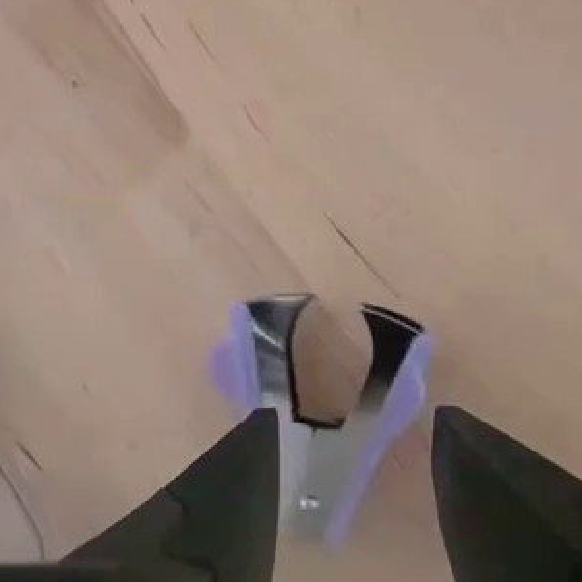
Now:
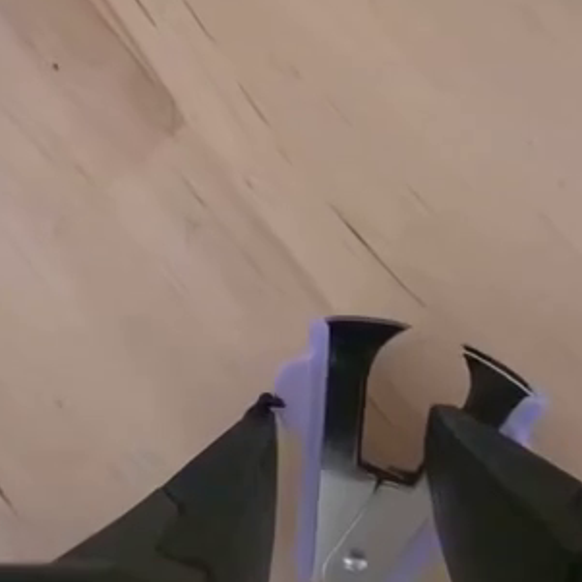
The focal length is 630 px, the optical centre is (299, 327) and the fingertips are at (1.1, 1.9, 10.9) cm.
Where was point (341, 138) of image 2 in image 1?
[327, 149]
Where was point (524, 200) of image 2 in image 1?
[488, 203]
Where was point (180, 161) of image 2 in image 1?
[187, 171]
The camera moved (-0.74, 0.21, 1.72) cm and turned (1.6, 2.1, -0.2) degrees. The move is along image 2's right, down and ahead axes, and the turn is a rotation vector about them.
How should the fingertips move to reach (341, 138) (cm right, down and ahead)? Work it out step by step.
Same point in image 1: (327, 149)
Lens distortion: small
With the camera's turn undone = (327, 149) rotated by (-1.6, -2.1, 0.2) degrees = (304, 168)
Disparity in x = 304 − 341 = -37 px
Pixels from centre = 304 − 299 = 5 px
Depth = (focal length × move right − pixels from centre × move ahead) / disparity = (630 × (-0.74) − 5 × 1.72) / (-37) = (-466.2 − 8.6) / (-37) = -474.8 / (-37) = 12.8 cm
Right of the camera = (x − centre x) × depth / focal length = (341 − 299) × 12.8 / 630 = 0.9 cm
Down from the camera = (y − centre y) × depth / focal length = (138 − 327) × 12.8 / 630 = -3.8 cm
Offset = (right, down, depth) − fingertips = (0.9, -3.8, 12.8) − (1.1, 1.9, 10.9) = (-0.2, -5.7, 1.9) cm
Between the fingers? no
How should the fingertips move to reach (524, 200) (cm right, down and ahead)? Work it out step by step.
Same point in image 1: (488, 203)
Lens distortion: small
With the camera's turn undone = (488, 203) rotated by (-1.6, -2.1, 0.2) degrees = (463, 223)
Disparity in x = 463 − 524 = -61 px
Pixels from centre = 463 − 299 = 164 px
Depth = (focal length × move right − pixels from centre × move ahead) / disparity = (630 × (-0.74) − 164 × 1.72) / (-61) = (-466.2 − 282.08) / (-61) = -748.28 / (-61) = 12.3 cm
Right of the camera = (x − centre x) × depth / focal length = (524 − 299) × 12.3 / 630 = 4.4 cm
Down from the camera = (y − centre y) × depth / focal length = (200 − 327) × 12.3 / 630 = -2.5 cm
Offset = (right, down, depth) − fingertips = (4.4, -2.5, 12.3) − (1.1, 1.9, 10.9) = (3.3, -4.4, 1.4) cm
Between the fingers? no
